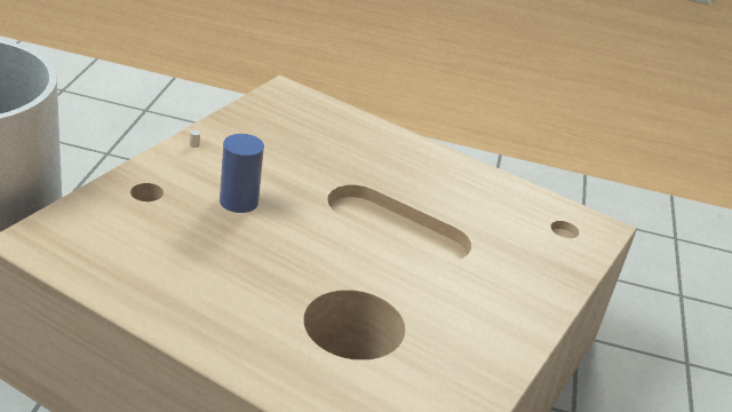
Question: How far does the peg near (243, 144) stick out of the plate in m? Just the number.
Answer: 0.030

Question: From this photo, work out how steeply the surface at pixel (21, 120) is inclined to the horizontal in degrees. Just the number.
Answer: 90

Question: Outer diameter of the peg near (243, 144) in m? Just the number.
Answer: 0.017

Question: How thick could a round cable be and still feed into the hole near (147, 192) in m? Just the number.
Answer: 0.014

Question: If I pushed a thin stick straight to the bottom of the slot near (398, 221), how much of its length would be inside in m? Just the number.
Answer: 0.007

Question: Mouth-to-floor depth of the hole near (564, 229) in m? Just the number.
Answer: 0.005

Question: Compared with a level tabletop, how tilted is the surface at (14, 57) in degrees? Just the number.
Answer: 90

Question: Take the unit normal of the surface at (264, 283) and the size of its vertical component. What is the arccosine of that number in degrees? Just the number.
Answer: 0

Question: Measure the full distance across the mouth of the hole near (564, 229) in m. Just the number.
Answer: 0.014

